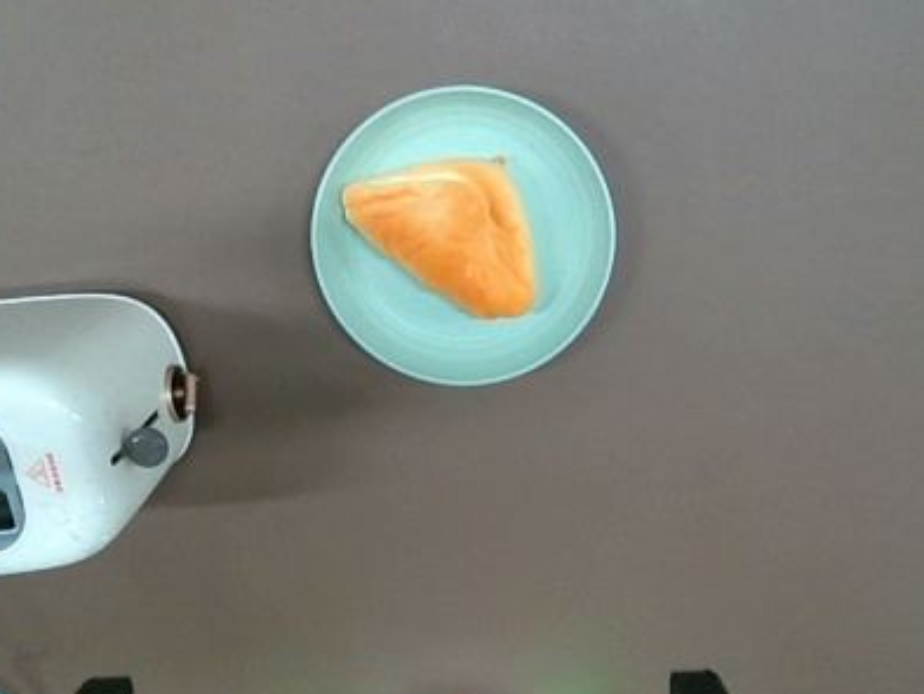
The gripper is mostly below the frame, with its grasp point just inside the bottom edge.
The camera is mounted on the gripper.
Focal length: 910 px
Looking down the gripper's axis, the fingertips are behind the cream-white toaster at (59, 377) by 35 cm.
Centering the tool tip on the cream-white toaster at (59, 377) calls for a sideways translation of 22 cm left.
